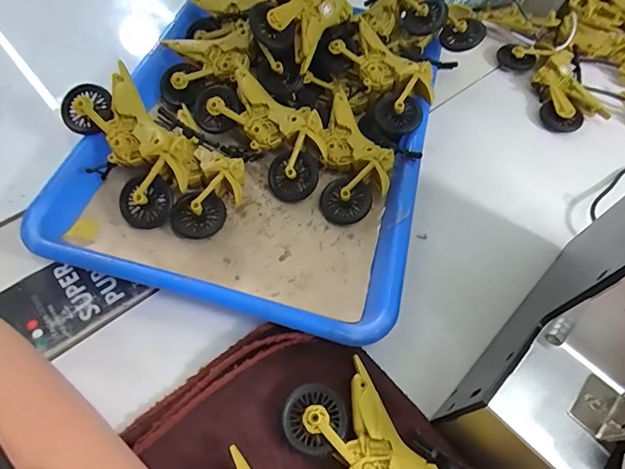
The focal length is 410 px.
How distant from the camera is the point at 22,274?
275 mm

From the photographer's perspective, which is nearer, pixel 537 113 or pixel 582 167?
pixel 582 167

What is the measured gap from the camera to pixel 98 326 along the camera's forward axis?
265 mm

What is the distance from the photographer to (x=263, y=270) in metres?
0.29

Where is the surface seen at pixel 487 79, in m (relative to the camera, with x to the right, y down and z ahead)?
(0.180, -0.159, 0.424)

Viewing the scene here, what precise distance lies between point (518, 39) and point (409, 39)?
0.16 metres

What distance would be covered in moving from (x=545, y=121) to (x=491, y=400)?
1.027ft

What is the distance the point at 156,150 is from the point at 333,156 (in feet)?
0.42

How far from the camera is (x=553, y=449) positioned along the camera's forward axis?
0.575 ft

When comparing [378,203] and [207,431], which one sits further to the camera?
[378,203]

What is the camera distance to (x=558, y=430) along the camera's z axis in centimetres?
17.9

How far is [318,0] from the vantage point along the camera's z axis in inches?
13.82

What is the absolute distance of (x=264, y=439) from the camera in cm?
23.3

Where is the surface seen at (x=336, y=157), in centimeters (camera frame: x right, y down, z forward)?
(1.8, -6.0, 32.3)

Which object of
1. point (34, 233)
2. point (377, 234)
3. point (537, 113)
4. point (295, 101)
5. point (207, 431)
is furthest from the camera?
point (537, 113)

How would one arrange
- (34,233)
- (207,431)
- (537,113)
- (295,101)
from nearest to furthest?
1. (207,431)
2. (34,233)
3. (295,101)
4. (537,113)

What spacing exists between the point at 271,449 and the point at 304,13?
12.60 inches

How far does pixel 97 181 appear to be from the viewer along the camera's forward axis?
0.988 ft

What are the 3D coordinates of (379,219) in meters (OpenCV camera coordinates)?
(0.052, -0.011, 0.319)

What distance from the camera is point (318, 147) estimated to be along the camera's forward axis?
316 mm

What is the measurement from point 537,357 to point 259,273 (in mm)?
174

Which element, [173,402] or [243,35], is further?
[243,35]

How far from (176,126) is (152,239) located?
3.19 inches
